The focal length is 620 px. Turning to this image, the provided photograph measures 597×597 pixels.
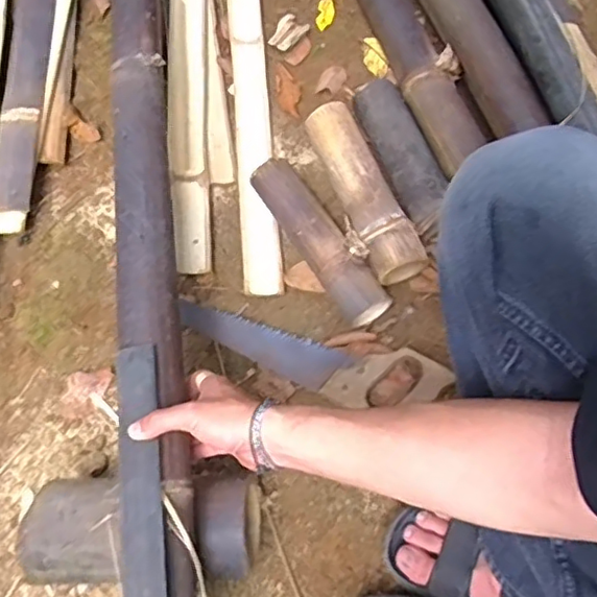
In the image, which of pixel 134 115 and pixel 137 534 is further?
pixel 134 115

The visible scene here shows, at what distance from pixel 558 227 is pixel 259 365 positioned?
17.78 inches

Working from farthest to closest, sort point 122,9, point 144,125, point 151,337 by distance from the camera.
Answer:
point 122,9, point 144,125, point 151,337

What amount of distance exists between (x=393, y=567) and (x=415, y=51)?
0.638m

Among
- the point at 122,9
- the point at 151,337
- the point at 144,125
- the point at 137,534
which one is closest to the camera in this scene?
the point at 137,534

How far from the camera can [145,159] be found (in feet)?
2.273

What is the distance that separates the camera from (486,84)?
75.1 cm

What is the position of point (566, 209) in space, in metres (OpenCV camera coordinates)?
(0.163, -0.054, 0.368)

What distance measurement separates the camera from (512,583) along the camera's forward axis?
57.2 cm

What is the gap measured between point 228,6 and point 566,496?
33.43 inches

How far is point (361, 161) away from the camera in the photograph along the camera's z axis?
77.6 cm

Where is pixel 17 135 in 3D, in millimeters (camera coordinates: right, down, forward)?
(-374, -218, 825)

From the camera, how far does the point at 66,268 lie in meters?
0.803

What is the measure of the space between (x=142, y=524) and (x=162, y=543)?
2.2cm

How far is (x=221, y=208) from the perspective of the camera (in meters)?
0.829

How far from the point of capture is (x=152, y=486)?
0.548m

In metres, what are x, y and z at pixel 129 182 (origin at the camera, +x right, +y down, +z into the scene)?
(-0.184, -0.128, 0.678)

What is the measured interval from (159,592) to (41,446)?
0.306 m

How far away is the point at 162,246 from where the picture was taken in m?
0.652

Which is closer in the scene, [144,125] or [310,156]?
[144,125]

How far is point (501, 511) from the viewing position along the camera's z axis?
414 mm

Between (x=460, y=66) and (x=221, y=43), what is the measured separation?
362 millimetres
